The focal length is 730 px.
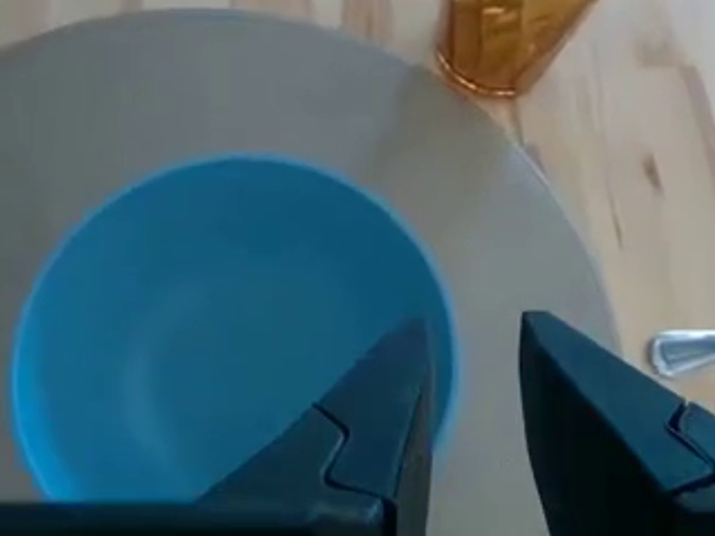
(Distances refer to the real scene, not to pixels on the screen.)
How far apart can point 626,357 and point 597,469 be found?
28.7 cm

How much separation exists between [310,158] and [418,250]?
0.112 m

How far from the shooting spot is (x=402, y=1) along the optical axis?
0.400 meters

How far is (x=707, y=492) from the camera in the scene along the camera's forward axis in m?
0.058

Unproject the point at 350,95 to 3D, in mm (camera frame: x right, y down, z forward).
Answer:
(-3, -89, 376)

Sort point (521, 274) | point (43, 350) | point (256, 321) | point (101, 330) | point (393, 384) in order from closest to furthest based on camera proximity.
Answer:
1. point (393, 384)
2. point (43, 350)
3. point (101, 330)
4. point (256, 321)
5. point (521, 274)

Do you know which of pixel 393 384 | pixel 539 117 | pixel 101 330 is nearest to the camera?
pixel 393 384

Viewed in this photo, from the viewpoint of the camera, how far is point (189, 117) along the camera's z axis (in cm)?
36.4

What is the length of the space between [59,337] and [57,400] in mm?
21

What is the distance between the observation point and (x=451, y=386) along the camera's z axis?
0.844ft

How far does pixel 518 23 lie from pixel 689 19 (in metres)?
0.163

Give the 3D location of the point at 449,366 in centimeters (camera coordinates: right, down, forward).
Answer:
(3.3, 3.5, 26.0)

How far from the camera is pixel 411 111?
376 mm

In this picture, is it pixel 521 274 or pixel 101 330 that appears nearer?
pixel 101 330

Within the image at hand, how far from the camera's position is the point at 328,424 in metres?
0.072

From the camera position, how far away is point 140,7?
0.382 m

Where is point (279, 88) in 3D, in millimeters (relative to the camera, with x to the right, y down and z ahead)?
(-39, -92, 374)

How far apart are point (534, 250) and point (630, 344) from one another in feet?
0.212

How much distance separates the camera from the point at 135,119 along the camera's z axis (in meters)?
0.360

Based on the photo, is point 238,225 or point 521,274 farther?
point 521,274

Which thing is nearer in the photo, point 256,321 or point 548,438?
point 548,438

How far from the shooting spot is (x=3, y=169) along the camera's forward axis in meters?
0.346

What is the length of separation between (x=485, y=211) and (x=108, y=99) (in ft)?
0.630
